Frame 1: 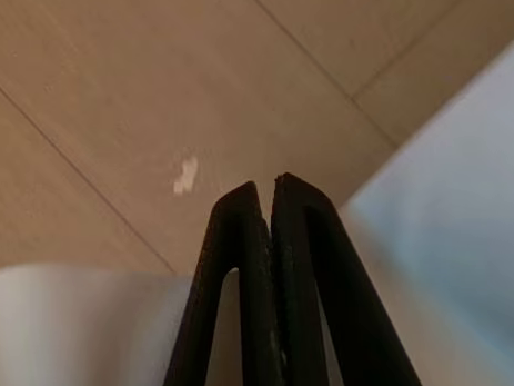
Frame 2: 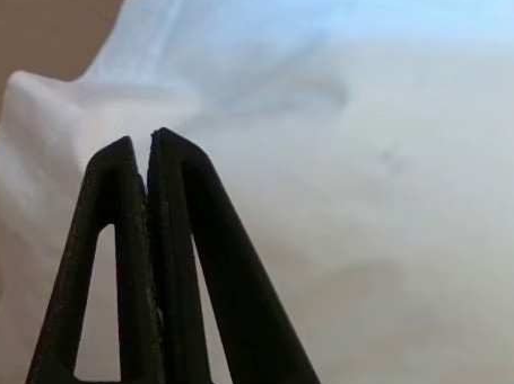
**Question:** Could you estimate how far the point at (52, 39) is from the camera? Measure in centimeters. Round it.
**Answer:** 95 cm.

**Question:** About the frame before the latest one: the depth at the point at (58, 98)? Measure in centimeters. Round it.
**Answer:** 57 cm.

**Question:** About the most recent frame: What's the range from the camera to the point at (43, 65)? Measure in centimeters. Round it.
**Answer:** 94 cm.

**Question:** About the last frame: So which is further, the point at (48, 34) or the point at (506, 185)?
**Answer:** The point at (48, 34).

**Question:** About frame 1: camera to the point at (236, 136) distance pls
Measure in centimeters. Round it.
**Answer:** 55 cm.

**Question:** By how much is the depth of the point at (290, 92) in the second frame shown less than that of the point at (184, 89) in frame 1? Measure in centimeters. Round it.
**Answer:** 17 cm.

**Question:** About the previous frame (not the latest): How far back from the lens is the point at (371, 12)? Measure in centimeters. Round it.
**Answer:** 53 cm.

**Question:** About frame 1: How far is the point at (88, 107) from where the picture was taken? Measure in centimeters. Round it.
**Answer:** 57 cm.

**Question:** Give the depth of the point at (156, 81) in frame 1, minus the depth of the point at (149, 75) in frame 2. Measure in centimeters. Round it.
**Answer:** 13 cm.

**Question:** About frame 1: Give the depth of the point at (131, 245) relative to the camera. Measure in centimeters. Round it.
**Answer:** 58 cm.

